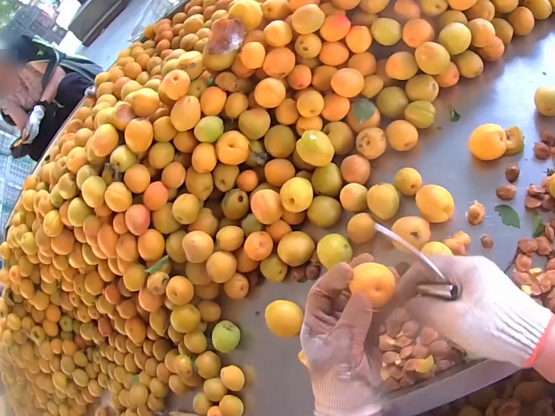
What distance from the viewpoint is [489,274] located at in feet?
0.758

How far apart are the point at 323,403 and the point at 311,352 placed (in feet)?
0.150

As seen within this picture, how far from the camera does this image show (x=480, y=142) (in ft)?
1.219

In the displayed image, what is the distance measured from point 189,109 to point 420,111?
31.1 cm

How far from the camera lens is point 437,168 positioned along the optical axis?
17.21 inches

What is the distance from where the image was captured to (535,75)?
0.386m

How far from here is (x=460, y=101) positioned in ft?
1.476

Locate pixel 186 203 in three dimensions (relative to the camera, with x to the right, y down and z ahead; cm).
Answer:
(-13.0, -0.8, 48.6)

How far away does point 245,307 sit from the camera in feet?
1.692

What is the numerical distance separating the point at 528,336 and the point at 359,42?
41.2 centimetres

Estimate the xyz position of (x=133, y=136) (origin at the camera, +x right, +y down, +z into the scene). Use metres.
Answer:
(-0.211, -0.099, 0.463)

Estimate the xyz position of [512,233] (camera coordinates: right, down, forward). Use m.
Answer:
(0.273, 0.028, 0.345)

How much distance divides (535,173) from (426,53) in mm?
214

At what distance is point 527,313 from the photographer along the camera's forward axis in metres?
0.202

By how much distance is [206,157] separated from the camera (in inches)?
18.84

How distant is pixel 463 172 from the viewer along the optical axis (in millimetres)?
414
